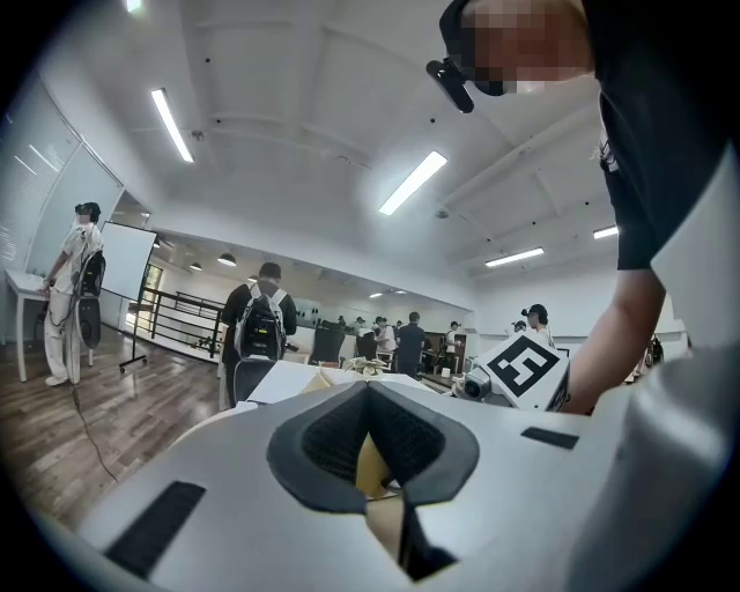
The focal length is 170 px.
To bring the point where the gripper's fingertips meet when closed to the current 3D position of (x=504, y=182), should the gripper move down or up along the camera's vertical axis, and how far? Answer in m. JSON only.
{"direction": "up", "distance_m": 1.890}

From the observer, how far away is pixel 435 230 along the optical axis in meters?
3.753

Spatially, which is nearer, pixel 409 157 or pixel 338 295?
pixel 409 157

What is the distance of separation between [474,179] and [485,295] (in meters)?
3.605

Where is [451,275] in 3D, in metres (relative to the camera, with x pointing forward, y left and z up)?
(4.633, -2.340, 0.577)

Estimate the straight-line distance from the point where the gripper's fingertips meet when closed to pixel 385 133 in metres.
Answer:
2.992

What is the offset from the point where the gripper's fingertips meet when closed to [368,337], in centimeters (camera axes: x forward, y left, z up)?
(279.5, 1.0, -63.9)

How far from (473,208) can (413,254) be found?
67.93 inches

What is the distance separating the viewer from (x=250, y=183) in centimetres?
278.9

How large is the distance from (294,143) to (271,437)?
2584 millimetres

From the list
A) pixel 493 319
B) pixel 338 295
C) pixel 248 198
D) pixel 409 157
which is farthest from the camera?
pixel 338 295

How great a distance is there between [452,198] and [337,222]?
7.593 feet

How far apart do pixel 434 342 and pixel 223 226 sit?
6.703m

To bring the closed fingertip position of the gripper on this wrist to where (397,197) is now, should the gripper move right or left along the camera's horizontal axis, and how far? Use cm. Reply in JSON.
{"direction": "right", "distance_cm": 37.0}

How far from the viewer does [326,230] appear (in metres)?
3.368

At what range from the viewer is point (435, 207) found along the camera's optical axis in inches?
121.88

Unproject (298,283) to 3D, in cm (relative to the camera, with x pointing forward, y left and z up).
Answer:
(621.5, 257.2, 45.8)

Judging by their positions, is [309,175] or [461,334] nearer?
[309,175]

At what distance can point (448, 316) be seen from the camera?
19.981 feet

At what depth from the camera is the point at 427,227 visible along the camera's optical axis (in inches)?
145.66

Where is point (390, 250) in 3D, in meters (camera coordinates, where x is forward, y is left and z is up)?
(3.911, -0.501, 1.054)

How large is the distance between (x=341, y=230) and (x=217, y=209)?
8.265 feet

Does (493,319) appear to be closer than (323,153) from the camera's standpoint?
No

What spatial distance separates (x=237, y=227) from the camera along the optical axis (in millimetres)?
2681

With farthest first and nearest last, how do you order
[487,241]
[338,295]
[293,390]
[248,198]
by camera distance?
1. [338,295]
2. [487,241]
3. [248,198]
4. [293,390]

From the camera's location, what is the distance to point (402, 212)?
11.232 ft

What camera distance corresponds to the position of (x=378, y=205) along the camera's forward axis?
3374mm
